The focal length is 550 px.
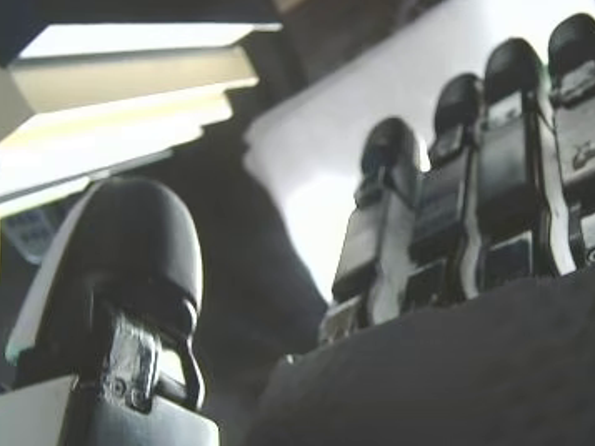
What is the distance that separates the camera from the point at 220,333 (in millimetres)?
1157

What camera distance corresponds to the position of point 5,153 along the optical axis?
268 mm

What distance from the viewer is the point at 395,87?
32.06 inches

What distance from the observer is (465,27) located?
714 mm

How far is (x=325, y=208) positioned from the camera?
977 mm

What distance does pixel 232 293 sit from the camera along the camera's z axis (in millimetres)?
1176
